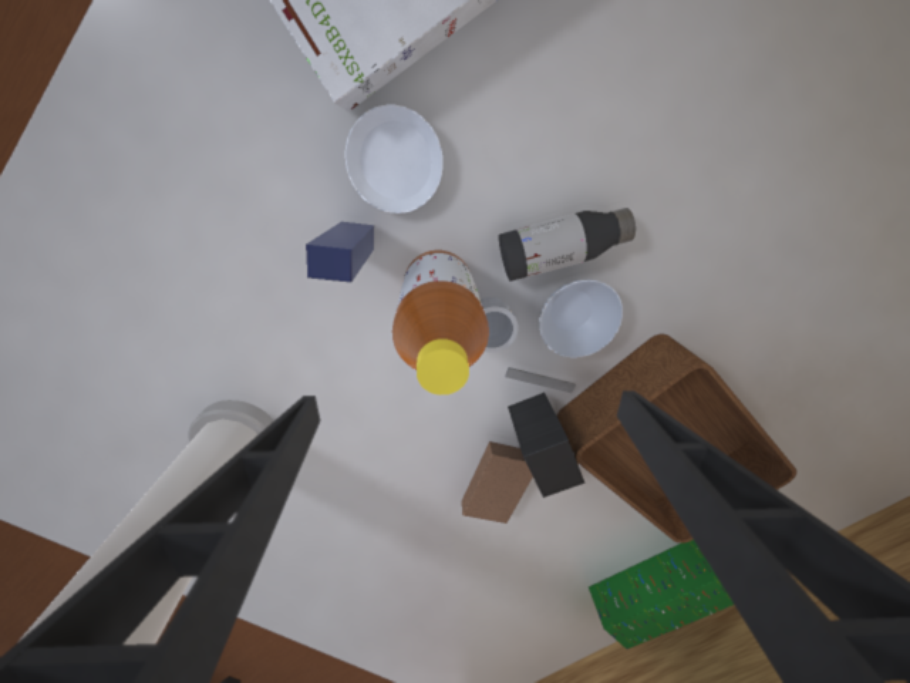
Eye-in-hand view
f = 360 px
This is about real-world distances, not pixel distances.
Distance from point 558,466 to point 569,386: 3.7 in
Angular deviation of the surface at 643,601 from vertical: 1 degree
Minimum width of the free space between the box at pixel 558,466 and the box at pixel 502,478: 0.3 in
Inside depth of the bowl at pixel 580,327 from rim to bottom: 1.1 in
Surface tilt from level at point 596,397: 90 degrees
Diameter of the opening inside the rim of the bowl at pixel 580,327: 3.1 in
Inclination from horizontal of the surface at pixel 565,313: 0 degrees
